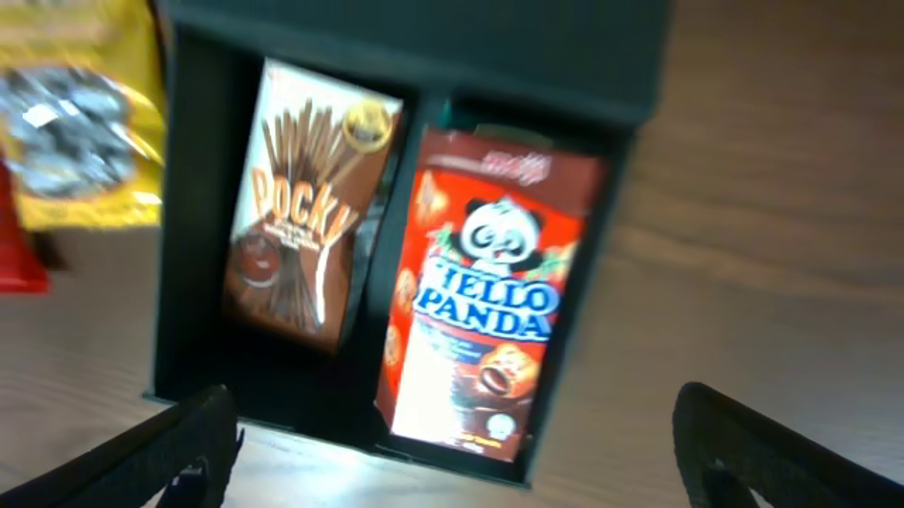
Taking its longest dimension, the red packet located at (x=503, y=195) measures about 136 mm.
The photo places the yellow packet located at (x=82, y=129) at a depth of 253 mm.
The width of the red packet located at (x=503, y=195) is 72 mm.
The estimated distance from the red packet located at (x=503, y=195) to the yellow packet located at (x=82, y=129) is 241 mm.
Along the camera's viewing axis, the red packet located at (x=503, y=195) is 184 mm out.
